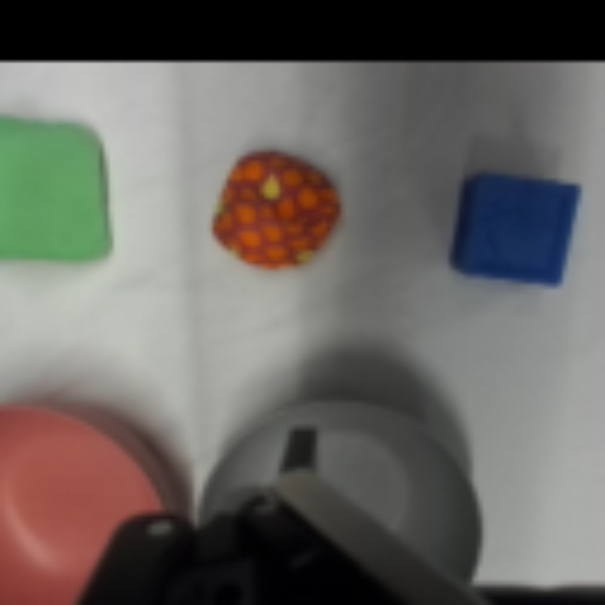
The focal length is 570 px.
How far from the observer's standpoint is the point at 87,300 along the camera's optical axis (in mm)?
391

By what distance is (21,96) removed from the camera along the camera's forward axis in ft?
1.243

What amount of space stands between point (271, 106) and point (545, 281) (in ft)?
0.633

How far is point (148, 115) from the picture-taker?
0.372 metres

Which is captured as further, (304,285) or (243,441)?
(304,285)

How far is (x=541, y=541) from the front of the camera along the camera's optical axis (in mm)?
378

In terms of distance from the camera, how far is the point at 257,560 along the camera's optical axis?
0.100m

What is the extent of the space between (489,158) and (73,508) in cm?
36.6

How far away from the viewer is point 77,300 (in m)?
0.391

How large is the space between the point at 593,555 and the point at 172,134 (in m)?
0.401

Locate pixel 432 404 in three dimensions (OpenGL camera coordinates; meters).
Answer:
(0.088, -0.069, -0.375)

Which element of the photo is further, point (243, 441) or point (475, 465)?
point (475, 465)

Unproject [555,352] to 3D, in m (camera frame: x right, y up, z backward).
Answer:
(0.167, -0.032, -0.362)

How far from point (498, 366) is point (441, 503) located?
98mm

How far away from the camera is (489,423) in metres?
0.372

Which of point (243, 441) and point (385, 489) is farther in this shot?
point (385, 489)

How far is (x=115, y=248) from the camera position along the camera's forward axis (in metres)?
0.385

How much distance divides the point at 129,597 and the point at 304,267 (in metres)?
0.299

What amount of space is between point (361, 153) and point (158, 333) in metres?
0.175

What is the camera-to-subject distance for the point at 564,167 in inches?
13.74

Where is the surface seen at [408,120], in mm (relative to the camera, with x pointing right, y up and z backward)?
(65, 110, -356)
